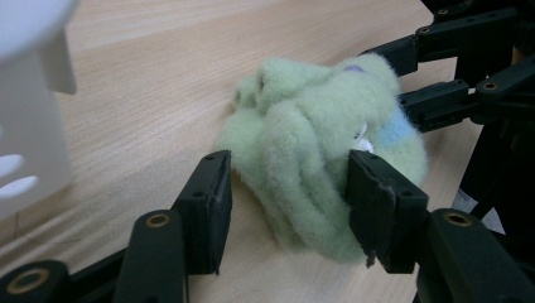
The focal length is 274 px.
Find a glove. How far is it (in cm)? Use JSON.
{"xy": [316, 152], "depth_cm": 10.0}
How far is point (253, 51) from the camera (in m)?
0.165
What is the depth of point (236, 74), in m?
0.151
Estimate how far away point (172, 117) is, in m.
0.122
